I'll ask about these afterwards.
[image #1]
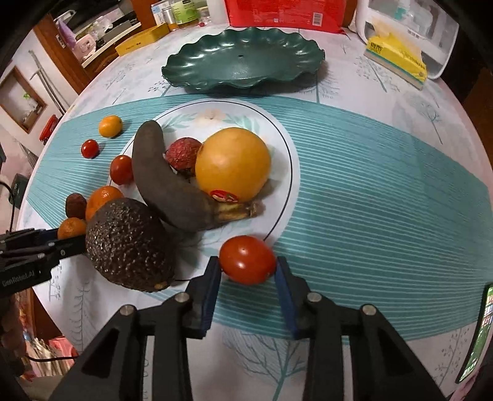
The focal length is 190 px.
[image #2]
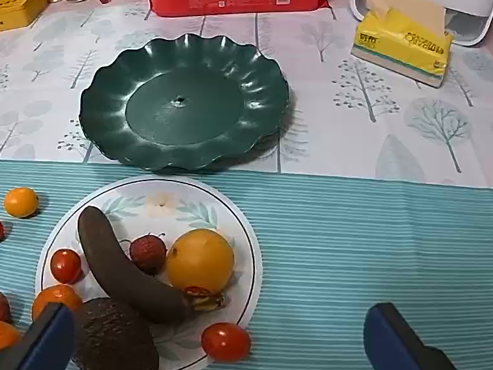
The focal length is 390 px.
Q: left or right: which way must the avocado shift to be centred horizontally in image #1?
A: right
